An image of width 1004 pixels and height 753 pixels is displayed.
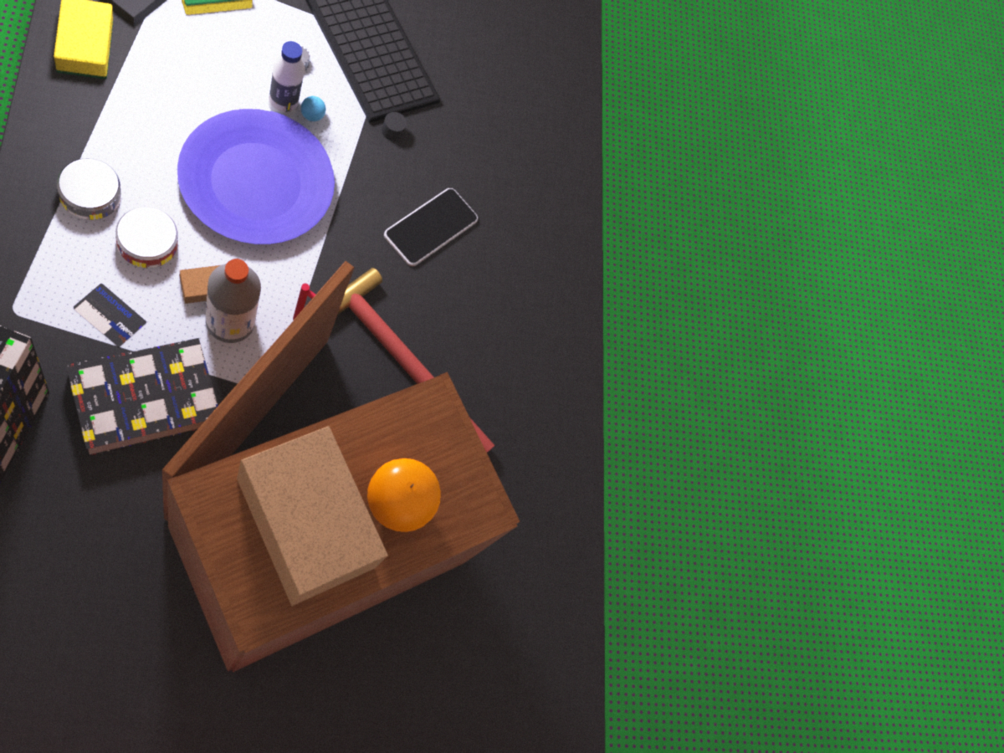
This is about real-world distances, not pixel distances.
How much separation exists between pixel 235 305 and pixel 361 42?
0.577 m

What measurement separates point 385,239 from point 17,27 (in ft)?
4.082

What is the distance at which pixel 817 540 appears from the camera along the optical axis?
244.0 centimetres

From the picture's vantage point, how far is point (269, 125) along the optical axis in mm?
1620

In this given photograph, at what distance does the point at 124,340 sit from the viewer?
1457 millimetres

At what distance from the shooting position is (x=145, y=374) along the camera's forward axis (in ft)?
4.644

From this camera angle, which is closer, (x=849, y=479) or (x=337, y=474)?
(x=337, y=474)

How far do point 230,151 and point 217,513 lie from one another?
669mm

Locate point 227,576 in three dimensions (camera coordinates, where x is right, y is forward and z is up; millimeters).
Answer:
(-300, 1140, -219)

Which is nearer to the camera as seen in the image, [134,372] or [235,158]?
[134,372]

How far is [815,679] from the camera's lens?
2319 mm

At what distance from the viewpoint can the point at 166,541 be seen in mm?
1384

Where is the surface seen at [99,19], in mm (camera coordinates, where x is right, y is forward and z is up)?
(-606, 1570, 537)

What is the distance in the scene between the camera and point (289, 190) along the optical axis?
1.605 m

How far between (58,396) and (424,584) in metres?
0.559

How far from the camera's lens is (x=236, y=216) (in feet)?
5.130

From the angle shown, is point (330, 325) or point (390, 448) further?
point (330, 325)

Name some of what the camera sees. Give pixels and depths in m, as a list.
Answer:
- plate [255,176]: 1.596 m
- ball [313,108]: 1.628 m
